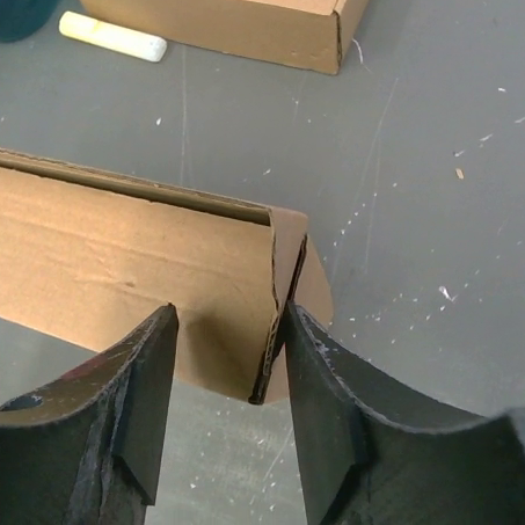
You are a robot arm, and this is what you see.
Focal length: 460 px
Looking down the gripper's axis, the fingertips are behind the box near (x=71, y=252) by 3.1 cm.
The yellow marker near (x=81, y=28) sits 43.1 cm from the camera.
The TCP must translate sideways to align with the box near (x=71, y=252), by 6.1 cm to the left.
